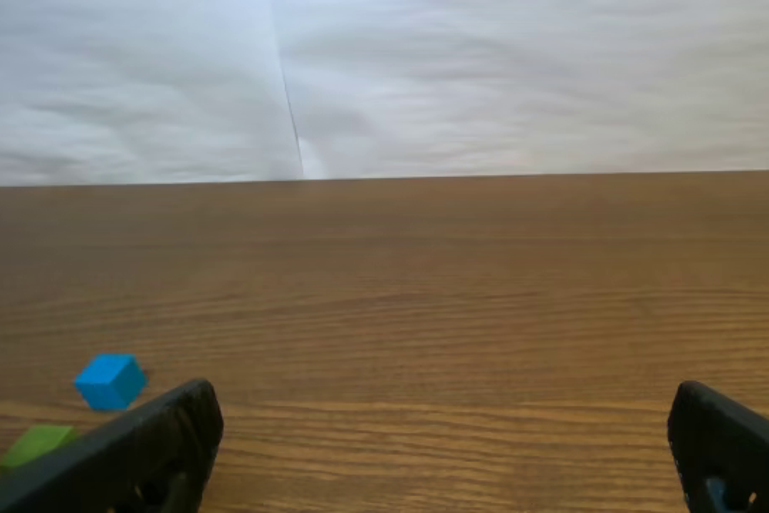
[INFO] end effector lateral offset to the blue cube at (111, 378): Left: 22.5 centimetres
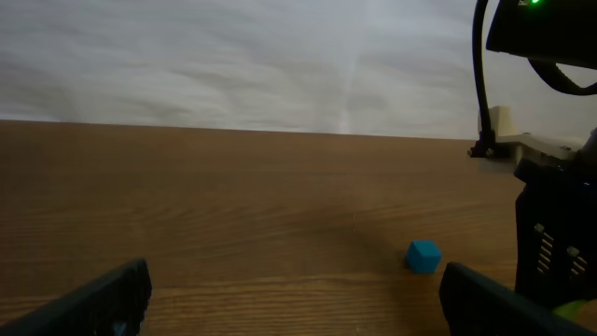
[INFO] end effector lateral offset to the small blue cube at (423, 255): Right: 13.5 centimetres
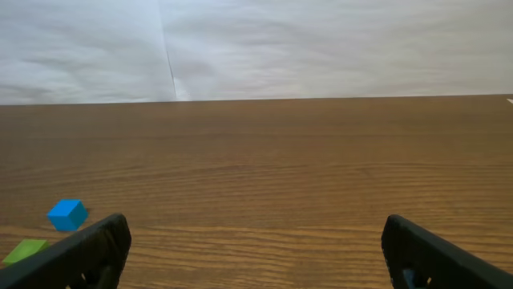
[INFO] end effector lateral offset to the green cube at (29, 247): Left: 23.1 centimetres
